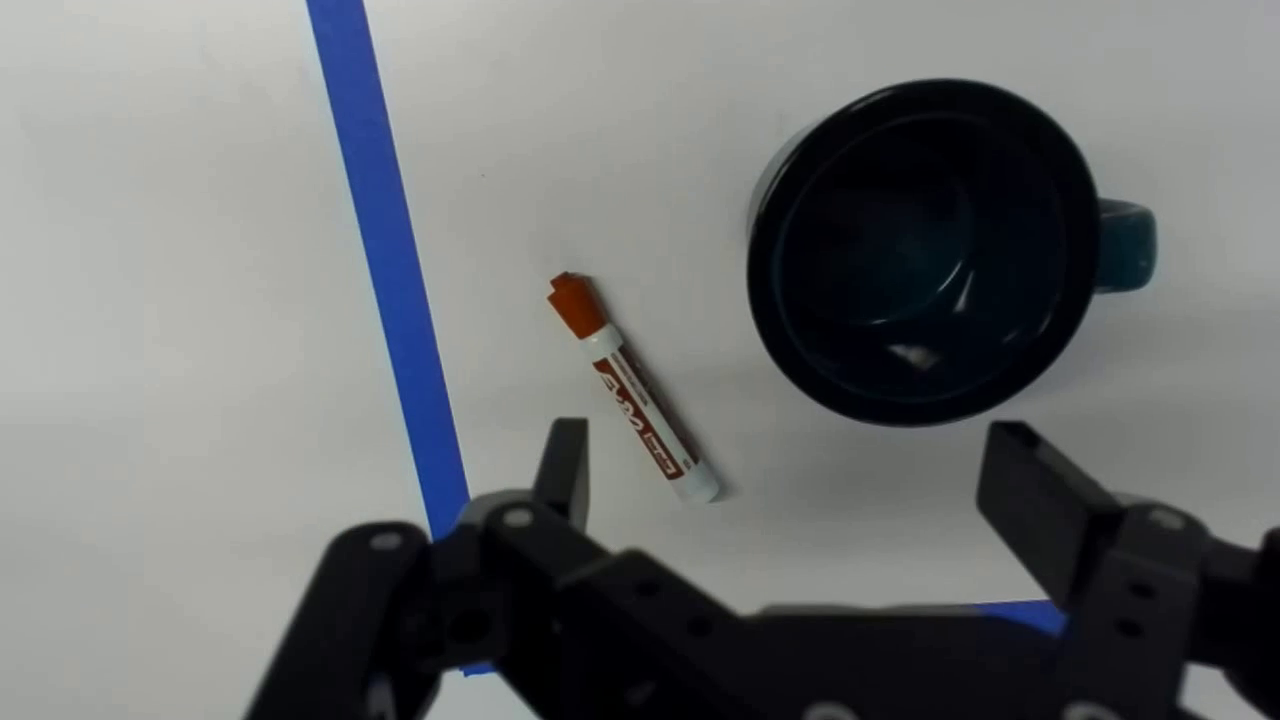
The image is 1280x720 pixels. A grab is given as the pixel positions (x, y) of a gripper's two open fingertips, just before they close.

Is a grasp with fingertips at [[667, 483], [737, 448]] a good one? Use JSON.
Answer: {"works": false, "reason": "slips"}

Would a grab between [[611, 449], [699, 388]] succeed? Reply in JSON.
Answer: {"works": true}

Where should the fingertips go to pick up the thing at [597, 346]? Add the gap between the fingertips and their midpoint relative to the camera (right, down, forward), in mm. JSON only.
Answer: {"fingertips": [[601, 409], [673, 372]], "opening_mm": 37, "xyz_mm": [-3, 13, 328]}

